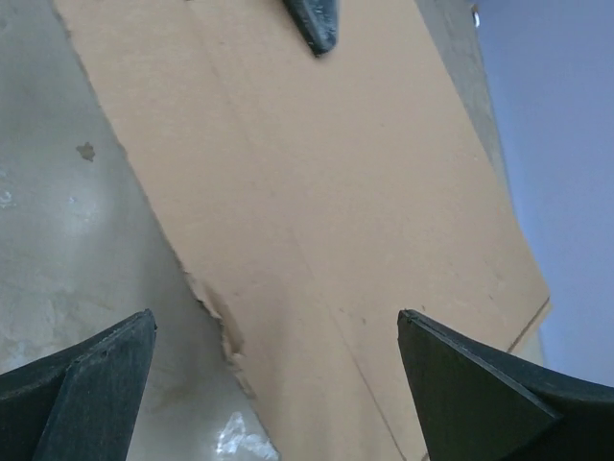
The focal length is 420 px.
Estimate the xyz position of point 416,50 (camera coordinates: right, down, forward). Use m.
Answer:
(0.074, -0.121, 0.286)

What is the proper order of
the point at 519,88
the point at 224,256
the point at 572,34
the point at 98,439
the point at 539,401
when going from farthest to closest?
the point at 519,88, the point at 572,34, the point at 224,256, the point at 98,439, the point at 539,401

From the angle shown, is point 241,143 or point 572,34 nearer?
point 241,143

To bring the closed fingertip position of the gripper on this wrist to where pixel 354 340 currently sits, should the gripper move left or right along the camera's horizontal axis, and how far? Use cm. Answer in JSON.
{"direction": "right", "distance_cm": 3.4}

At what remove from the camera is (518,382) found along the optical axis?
8.1cm

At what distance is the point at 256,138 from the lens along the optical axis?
0.195 metres

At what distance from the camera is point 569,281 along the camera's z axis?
0.616 m

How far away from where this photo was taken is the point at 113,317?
0.307 m

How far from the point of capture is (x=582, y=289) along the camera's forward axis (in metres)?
0.599

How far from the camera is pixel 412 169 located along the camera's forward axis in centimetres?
26.0

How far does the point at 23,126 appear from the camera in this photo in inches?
12.45

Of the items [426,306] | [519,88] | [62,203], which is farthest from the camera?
[519,88]

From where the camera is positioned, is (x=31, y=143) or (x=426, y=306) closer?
(x=426, y=306)

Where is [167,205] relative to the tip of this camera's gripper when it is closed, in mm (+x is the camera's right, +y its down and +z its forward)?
(-46, -38, 18)

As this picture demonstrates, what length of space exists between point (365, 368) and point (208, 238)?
0.324 ft

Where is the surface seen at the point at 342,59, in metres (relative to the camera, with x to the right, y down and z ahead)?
(0.020, -0.099, 0.242)

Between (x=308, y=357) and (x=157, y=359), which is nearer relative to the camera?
(x=308, y=357)

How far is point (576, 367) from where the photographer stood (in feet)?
1.923

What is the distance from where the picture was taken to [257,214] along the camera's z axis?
18.6 cm

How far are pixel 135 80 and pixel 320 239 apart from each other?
108 millimetres

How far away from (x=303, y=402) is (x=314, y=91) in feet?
0.509

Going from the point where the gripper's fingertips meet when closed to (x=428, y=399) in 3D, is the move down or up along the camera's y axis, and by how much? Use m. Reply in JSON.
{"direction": "down", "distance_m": 0.020}

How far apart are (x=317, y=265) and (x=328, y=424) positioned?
0.071 meters

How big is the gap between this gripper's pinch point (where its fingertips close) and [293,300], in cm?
4.1

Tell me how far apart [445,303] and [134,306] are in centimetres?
22.8

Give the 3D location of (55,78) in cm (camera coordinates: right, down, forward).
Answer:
(-21.5, -13.0, 34.2)

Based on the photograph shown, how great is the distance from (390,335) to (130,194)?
9.72 inches
